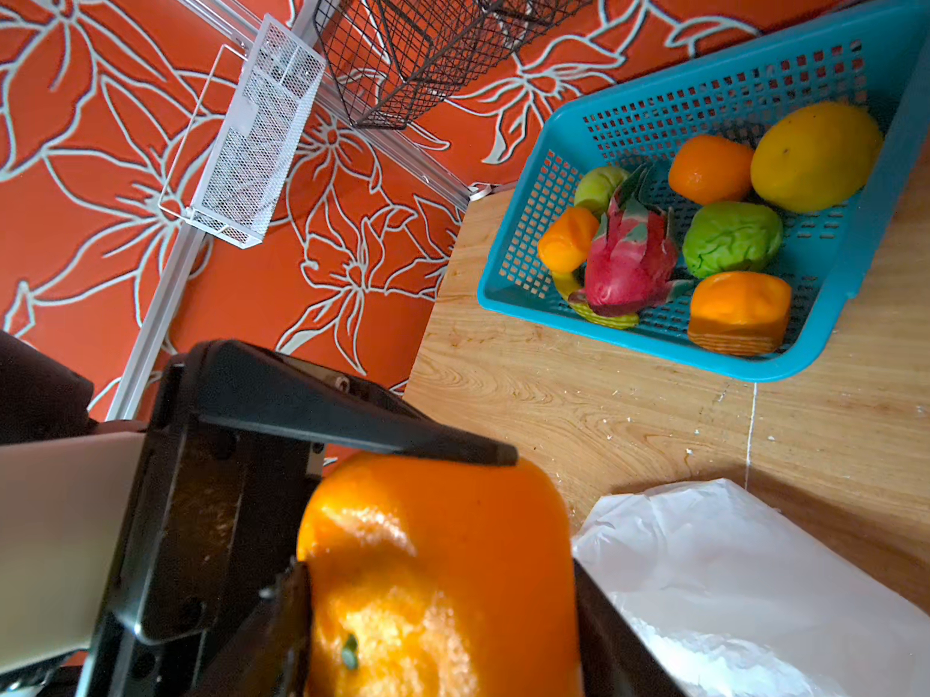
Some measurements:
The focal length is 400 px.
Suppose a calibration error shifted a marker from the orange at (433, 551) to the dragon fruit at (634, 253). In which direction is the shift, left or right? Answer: right
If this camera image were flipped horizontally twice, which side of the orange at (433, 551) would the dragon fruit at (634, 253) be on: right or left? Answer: right
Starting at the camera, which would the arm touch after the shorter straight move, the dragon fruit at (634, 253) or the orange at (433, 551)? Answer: the orange
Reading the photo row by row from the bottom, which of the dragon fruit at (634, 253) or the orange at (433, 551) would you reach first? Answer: the orange
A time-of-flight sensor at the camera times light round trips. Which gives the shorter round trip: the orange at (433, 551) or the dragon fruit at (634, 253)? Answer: the orange
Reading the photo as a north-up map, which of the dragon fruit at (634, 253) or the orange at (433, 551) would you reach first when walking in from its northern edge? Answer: the dragon fruit
